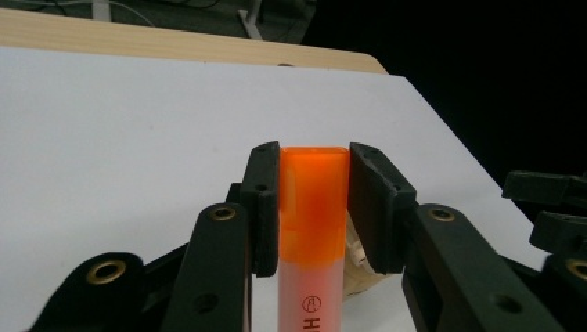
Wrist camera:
**Could you check which is nearer to the camera, pixel (290,154) or pixel (17,44)?**
Pixel (290,154)

**I'd like to know which is nearer the camera: pixel (216,222) or pixel (115,210).**
Pixel (216,222)

**how far between pixel (36,260) and pixel (216,222)**
Approximately 0.201 m

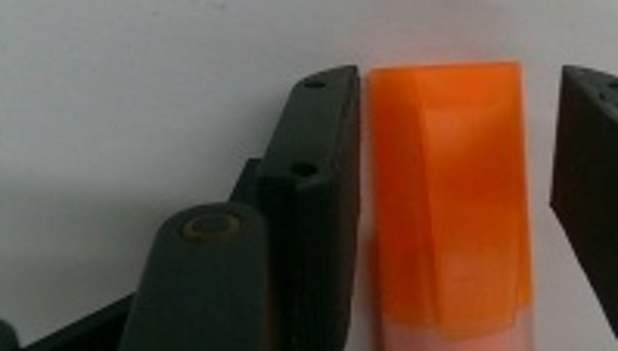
**how far between pixel (51,1) and pixel (206,110)**
Approximately 0.026 m

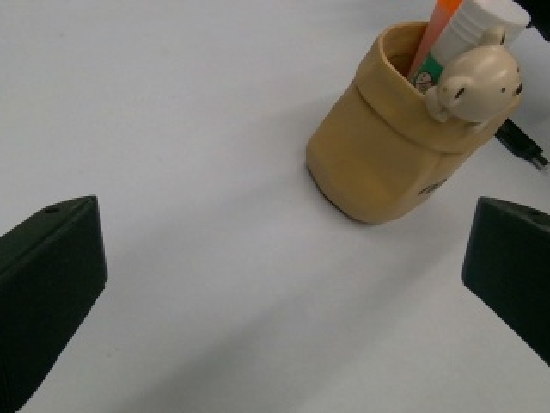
**how far between pixel (310,59) and pixel (227,128)**
Approximately 0.105 m

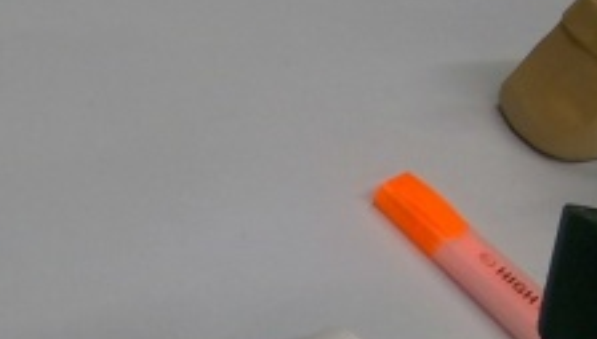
**how far between pixel (118,81) and pixel (185,118)**
Approximately 0.043 m

